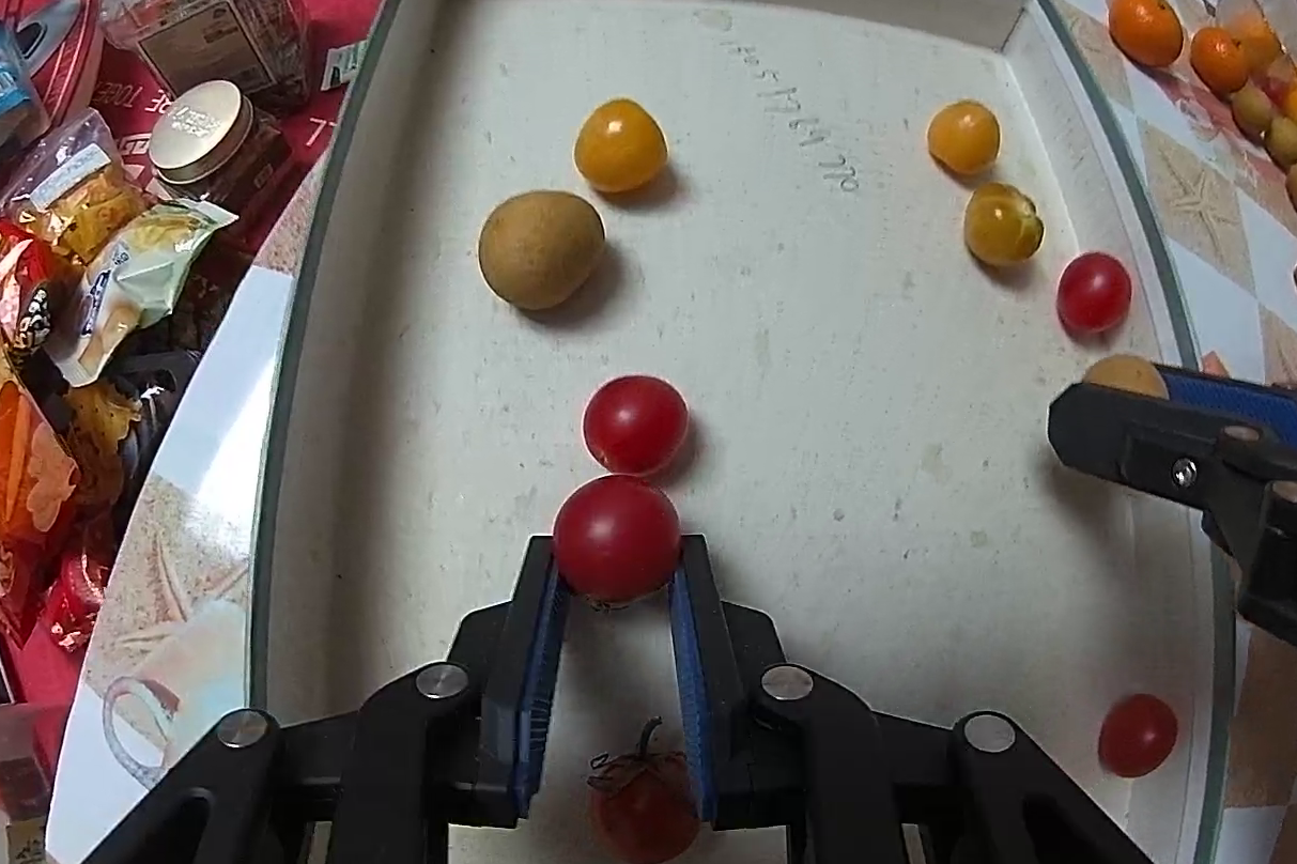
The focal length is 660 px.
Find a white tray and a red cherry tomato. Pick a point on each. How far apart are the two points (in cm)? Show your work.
White tray: at (873, 483), depth ≈ 13.7 cm
Red cherry tomato: at (635, 420), depth ≈ 12.2 cm
Gap in the image plane ≈ 5.5 cm
Depth gap = 13.7 - 12.2 = 1.5 cm
Total distance = √(gap in the image plane² + depth gap²) = √(5.5² + 1.5²) = 5.7 cm
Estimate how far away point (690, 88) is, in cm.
17.2
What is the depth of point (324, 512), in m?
0.121
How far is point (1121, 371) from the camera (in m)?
0.114
